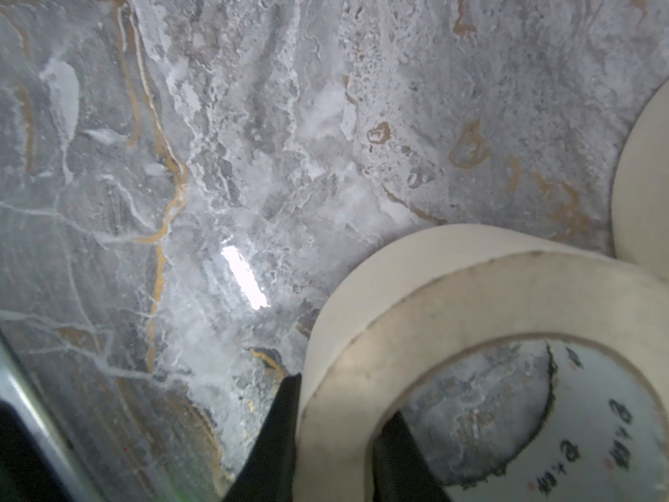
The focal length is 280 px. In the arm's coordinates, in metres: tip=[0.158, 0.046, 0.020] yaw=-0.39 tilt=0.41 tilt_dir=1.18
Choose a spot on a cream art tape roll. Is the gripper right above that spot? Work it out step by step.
Cream art tape roll: at (639, 435)
Spot straight below the gripper: (335, 396)
Gap right in the picture ≈ 0.083 m
Gap up in the picture ≈ 0.000 m
Picture right, in the arm's axes = (cos(yaw), sin(yaw)) = (cos(-0.39), sin(-0.39)) = (0.925, -0.380)
Picture up, in the arm's axes = (-sin(yaw), cos(yaw)) = (0.380, 0.925)
Move = gap right · picture right + gap up · picture up = 0.083 · (0.925, -0.380) + 0.000 · (0.380, 0.925) = (0.077, -0.032) m
Target = tip + move = (0.158, 0.046) + (0.077, -0.032) = (0.235, 0.014) m
Length of the move = √(0.077² + (-0.032)²) = 0.083 m
Lined up (within 0.02 m)? 0.083 ≥ 0.02, so no
